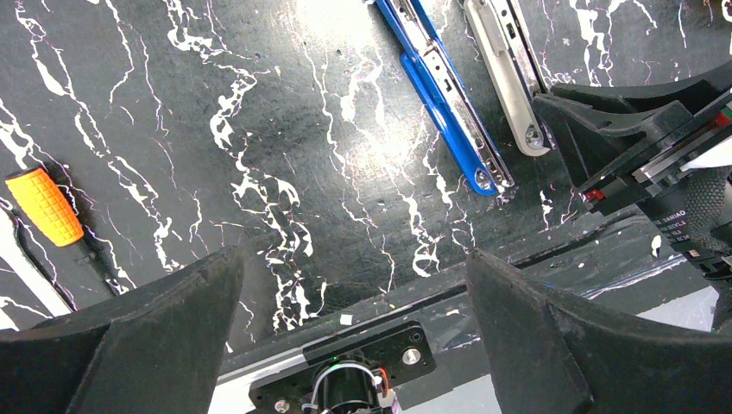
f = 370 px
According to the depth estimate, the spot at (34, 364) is 2.1 inches from the camera.
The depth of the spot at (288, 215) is 13.4 inches.
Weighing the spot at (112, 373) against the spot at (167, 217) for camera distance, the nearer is the spot at (112, 373).
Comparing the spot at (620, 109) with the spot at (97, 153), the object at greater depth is the spot at (97, 153).
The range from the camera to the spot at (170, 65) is 11.2 inches.
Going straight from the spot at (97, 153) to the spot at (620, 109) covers 15.2 inches.
